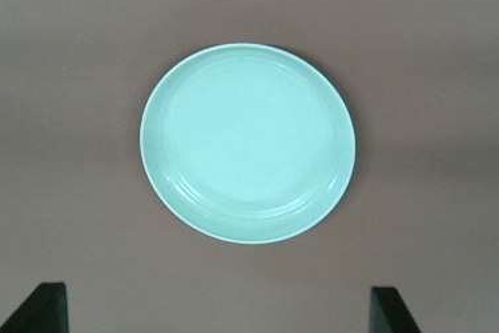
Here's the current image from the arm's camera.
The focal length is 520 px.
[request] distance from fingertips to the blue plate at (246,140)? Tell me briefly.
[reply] 32.8 cm, roughly.
